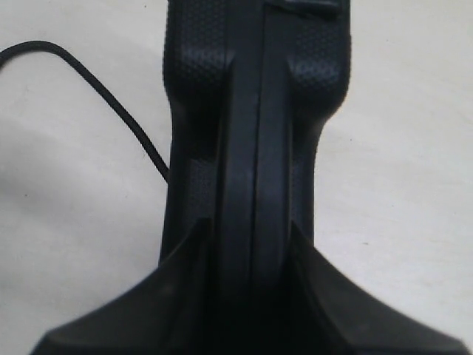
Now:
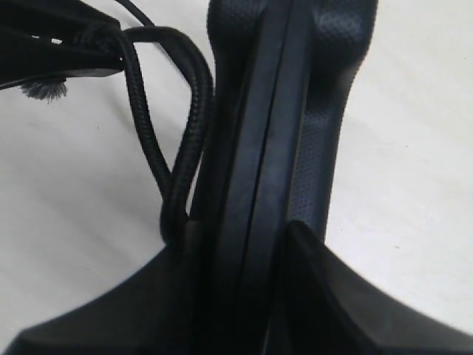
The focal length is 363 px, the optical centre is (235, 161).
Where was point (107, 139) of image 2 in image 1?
[28, 210]
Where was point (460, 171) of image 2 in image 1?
[405, 154]
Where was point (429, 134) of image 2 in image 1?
[365, 124]
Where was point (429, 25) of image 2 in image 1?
hidden
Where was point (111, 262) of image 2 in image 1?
hidden
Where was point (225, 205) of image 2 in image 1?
moved
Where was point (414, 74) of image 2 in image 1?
hidden
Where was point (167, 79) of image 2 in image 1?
[82, 130]
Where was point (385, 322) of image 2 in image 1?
on the gripper
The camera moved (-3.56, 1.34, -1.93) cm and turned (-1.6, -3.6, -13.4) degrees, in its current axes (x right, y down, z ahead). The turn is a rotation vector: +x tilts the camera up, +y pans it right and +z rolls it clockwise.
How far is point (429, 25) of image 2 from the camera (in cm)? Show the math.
In image 1: hidden, so can't triangulate
Depth by eye ≈ 35.6 cm
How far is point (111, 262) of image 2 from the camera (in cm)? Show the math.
In image 1: hidden, so can't triangulate
Depth by eye ≈ 30.5 cm
